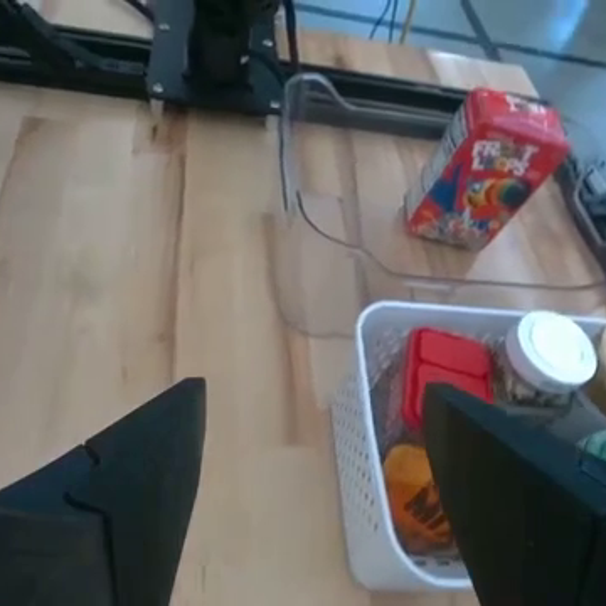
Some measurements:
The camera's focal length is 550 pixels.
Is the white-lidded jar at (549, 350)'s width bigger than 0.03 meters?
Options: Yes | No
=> Yes
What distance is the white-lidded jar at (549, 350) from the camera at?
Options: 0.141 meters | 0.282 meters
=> 0.282 meters
